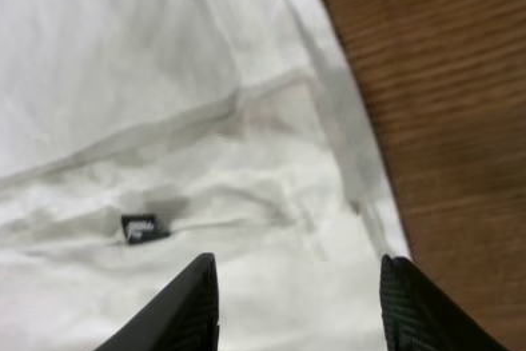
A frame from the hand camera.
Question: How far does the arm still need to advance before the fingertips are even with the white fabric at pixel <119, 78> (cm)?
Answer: 8.7 centimetres

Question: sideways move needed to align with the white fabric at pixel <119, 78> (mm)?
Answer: Left by 75 millimetres

